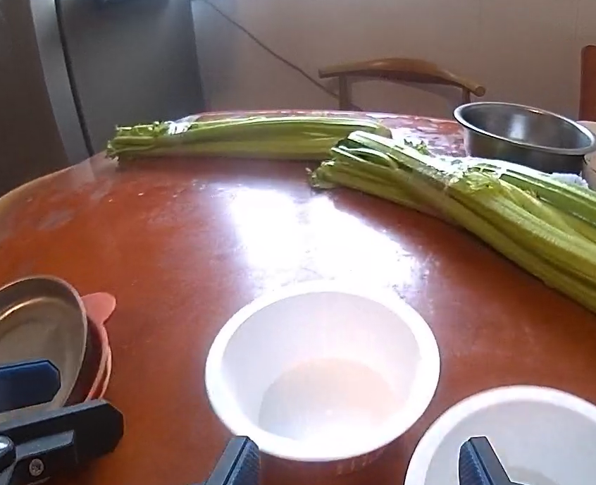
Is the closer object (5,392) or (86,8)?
(5,392)

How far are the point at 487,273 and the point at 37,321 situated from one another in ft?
1.12

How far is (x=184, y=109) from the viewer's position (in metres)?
1.33

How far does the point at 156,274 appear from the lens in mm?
359

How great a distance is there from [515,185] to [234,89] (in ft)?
4.07

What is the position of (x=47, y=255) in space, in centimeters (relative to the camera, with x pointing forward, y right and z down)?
(42.3, -27.6, 0.0)

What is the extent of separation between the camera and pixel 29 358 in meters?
0.25

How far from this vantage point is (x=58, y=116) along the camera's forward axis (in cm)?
85.5

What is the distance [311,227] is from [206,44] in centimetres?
120.1

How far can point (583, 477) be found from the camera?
14.4cm

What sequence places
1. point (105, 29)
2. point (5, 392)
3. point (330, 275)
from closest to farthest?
point (5, 392)
point (330, 275)
point (105, 29)

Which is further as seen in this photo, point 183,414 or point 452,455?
point 183,414

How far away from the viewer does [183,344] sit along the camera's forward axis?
28.6 cm

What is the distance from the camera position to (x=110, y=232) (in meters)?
0.43

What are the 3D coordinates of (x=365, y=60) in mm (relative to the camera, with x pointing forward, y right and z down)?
(1215, 182, -551)

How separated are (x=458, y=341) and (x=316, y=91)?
3.971ft

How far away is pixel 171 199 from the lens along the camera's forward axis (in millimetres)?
478

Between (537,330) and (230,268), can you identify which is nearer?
(537,330)

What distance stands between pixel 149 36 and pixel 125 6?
0.14m

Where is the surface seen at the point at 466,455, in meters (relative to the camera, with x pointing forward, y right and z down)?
(0.094, 0.042, 0.053)

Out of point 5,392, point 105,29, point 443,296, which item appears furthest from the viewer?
point 105,29

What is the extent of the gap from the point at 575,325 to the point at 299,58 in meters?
1.24

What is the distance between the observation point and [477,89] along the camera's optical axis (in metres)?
1.02
